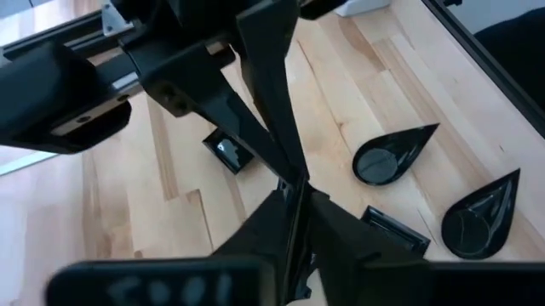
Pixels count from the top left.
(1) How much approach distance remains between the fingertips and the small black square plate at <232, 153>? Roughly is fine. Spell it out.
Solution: Two hundred six millimetres
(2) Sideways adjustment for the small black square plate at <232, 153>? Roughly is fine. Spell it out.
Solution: Sixty-one millimetres to the left
